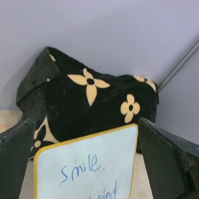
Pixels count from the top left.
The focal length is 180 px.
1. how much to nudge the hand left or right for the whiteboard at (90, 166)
Right: 11 millimetres
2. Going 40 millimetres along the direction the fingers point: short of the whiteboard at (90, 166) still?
Yes
